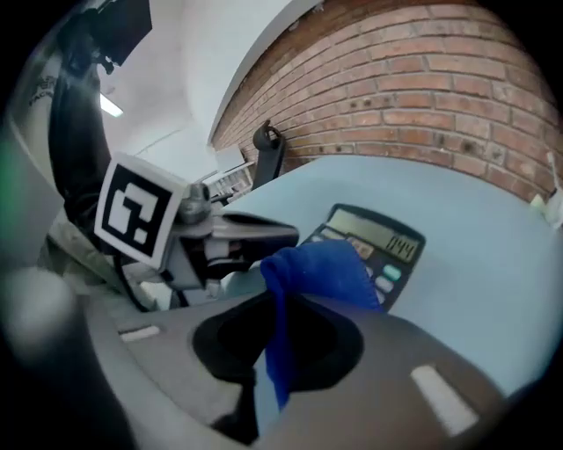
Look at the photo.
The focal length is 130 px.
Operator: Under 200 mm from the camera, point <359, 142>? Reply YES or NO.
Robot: NO.
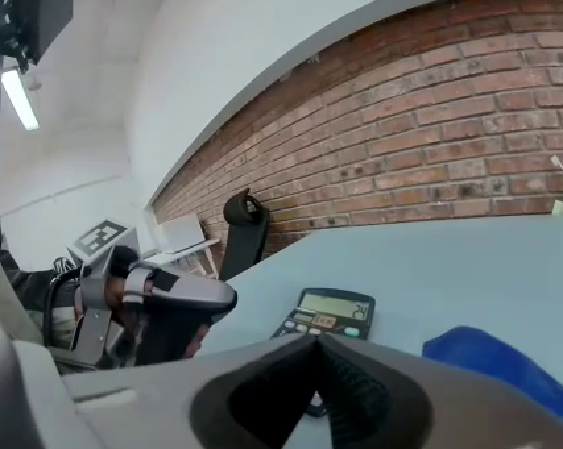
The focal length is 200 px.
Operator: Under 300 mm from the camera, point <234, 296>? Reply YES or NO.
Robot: YES.
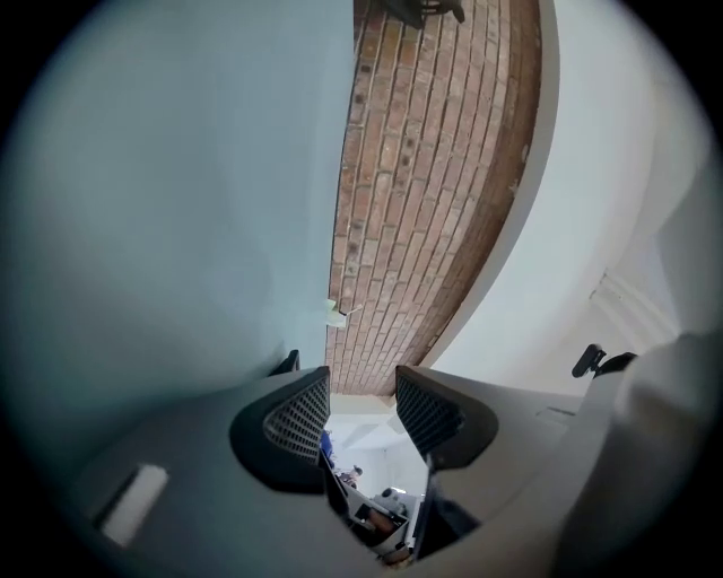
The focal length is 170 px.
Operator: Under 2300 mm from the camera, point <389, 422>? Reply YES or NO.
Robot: YES.
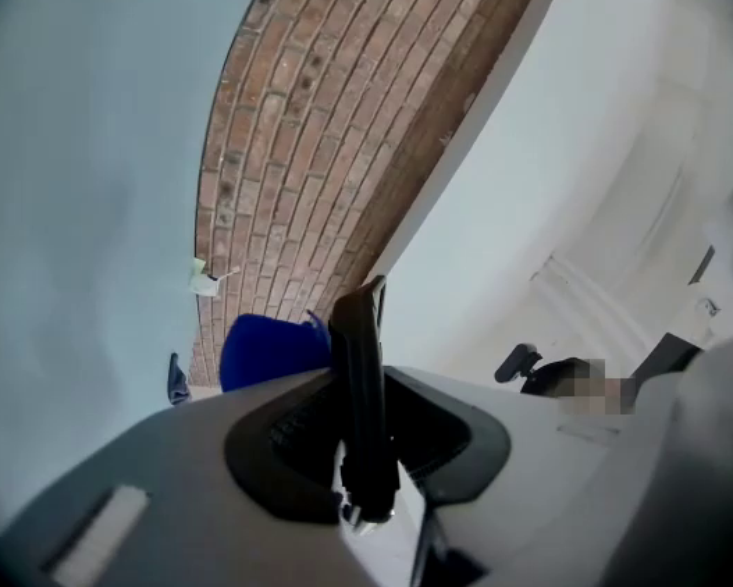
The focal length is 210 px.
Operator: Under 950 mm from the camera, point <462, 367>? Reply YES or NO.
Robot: NO.
